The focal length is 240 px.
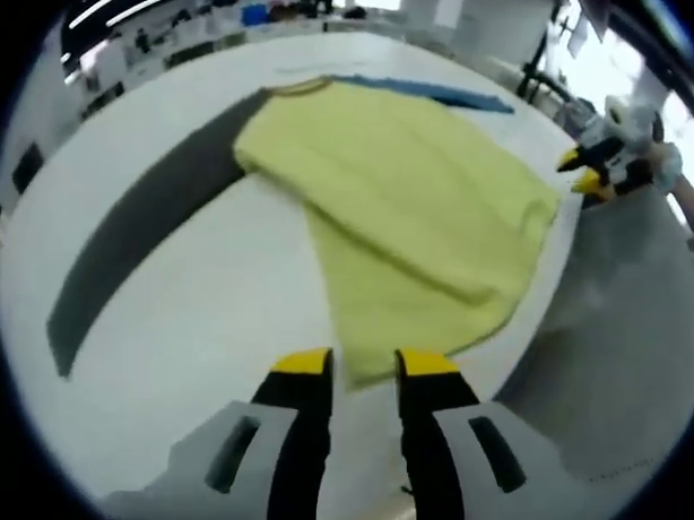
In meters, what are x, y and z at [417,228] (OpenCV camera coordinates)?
(0.055, -0.024, 0.182)

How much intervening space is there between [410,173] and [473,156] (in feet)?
0.363

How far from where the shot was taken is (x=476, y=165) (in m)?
0.241

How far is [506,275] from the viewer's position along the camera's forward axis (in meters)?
0.169

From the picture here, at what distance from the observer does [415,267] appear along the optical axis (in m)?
0.165

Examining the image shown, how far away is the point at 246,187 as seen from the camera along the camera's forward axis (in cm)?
19.5

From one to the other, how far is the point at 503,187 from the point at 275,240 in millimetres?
251

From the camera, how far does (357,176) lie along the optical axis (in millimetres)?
207

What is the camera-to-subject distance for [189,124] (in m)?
0.254

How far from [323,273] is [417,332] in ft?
0.236

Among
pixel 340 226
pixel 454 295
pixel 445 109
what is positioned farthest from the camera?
pixel 445 109

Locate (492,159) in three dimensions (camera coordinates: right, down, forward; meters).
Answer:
(0.190, -0.131, 0.255)

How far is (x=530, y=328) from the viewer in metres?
0.148

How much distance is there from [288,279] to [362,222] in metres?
0.070

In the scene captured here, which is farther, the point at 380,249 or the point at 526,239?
the point at 526,239

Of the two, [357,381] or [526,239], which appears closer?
[357,381]

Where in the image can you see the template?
(137, 227)

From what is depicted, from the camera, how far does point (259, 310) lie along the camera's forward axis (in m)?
0.144
